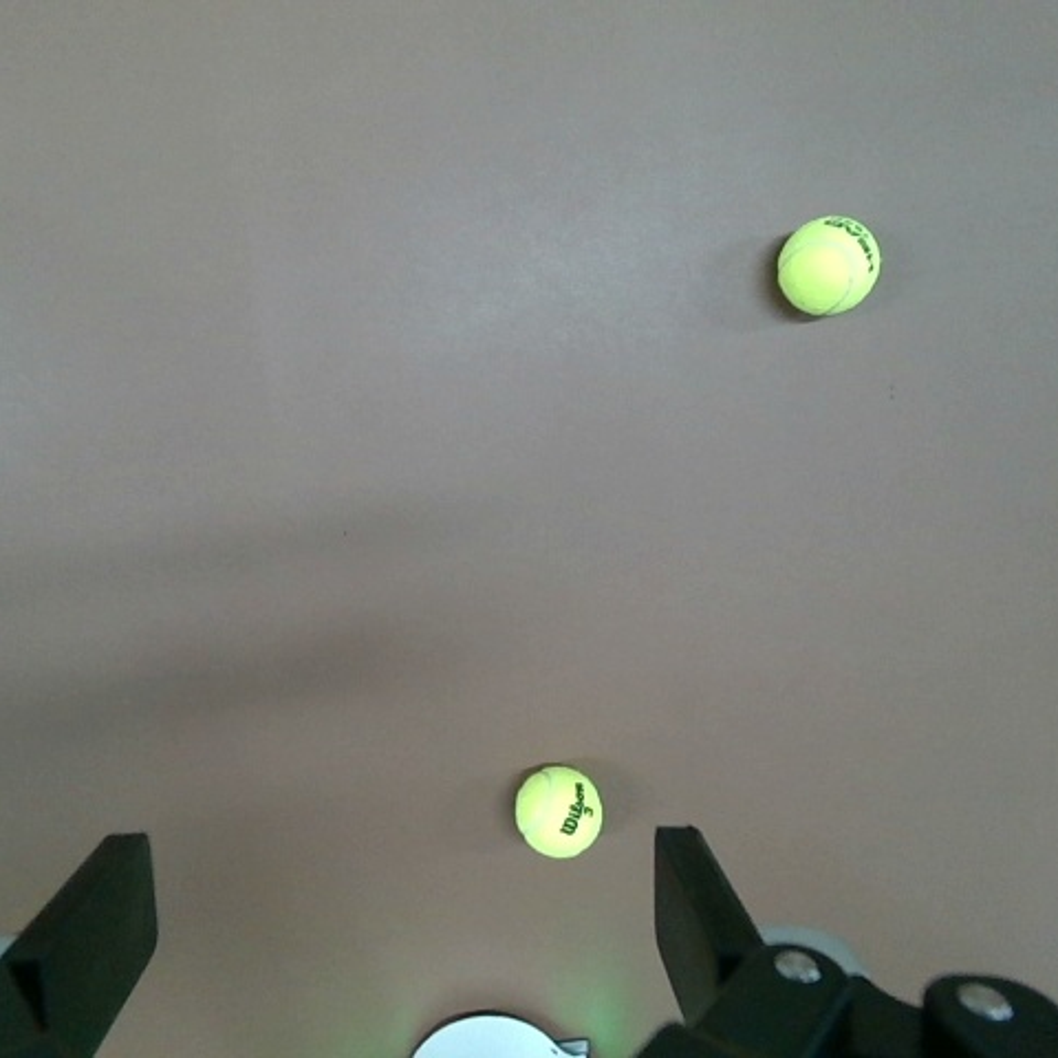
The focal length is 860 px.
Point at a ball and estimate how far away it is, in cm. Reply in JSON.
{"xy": [832, 258], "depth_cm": 57.3}
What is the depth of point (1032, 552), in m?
0.67
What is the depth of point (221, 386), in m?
0.64
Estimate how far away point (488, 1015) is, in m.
0.74
